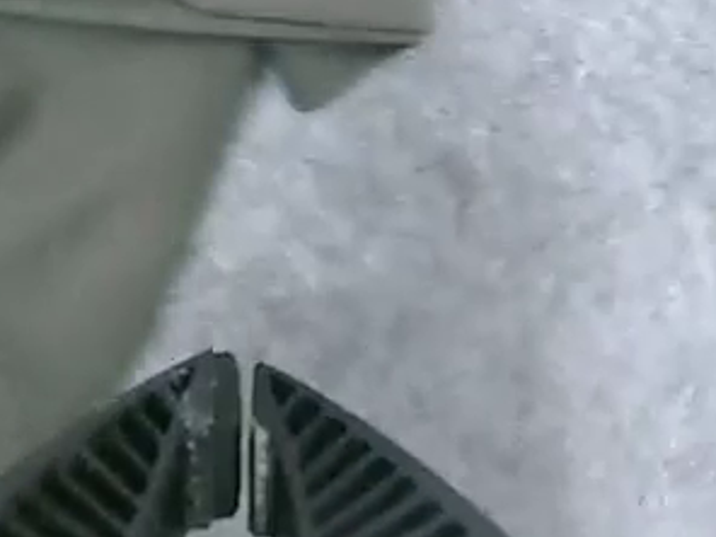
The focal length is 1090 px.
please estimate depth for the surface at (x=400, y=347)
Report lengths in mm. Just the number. 197
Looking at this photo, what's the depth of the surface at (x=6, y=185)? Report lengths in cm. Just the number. 15.4
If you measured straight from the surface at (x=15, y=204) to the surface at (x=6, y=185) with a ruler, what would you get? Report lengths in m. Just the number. 0.003
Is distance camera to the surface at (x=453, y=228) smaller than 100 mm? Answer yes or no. no
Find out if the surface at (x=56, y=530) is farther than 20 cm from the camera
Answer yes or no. no
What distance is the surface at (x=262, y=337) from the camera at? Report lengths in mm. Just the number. 183
